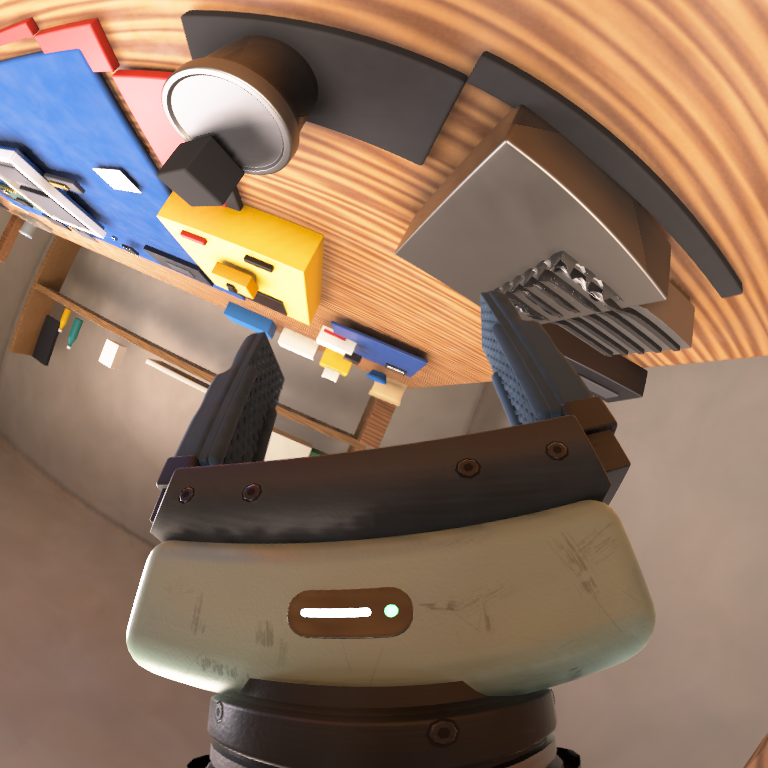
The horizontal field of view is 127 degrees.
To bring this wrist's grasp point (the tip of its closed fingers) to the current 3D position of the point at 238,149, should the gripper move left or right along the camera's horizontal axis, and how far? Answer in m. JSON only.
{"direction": "left", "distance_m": 0.086}

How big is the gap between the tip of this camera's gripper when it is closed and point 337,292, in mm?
451

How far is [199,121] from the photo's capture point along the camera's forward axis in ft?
0.47

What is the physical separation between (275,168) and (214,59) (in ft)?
0.27

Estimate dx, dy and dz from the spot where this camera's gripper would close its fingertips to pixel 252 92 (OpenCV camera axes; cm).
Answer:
(-5.8, -11.6, -3.9)

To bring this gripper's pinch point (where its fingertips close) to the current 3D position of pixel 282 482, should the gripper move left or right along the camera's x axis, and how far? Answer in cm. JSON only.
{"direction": "left", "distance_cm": 1.7}

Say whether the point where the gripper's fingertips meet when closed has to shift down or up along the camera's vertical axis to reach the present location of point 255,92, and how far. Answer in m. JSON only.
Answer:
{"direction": "up", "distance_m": 0.115}

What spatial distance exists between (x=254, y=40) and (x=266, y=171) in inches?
3.44

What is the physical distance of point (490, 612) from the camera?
0.129 ft

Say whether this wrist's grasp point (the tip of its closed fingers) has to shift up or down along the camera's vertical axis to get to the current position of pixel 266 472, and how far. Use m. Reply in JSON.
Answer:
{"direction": "down", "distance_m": 0.039}

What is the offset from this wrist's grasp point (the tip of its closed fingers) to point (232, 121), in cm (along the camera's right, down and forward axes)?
(-8.0, -12.4, -1.2)

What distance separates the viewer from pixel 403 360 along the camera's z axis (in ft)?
2.55

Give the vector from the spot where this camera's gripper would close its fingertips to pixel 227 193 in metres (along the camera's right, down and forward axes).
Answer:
(-0.096, -0.101, 0.030)

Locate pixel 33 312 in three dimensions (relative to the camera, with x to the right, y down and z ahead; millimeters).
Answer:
(-2496, -509, 1515)

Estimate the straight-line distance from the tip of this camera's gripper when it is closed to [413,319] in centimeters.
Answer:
41.5

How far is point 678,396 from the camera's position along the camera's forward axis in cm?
94.1

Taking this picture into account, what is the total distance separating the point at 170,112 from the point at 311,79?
8.8 centimetres

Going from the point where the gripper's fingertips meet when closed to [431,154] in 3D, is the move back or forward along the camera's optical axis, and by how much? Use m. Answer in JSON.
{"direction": "forward", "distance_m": 0.043}

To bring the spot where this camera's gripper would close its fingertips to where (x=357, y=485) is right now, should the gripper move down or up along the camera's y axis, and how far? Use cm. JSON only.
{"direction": "down", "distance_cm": 4.0}

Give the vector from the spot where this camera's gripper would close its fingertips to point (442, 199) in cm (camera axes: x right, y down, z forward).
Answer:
(3.8, -8.8, 2.9)
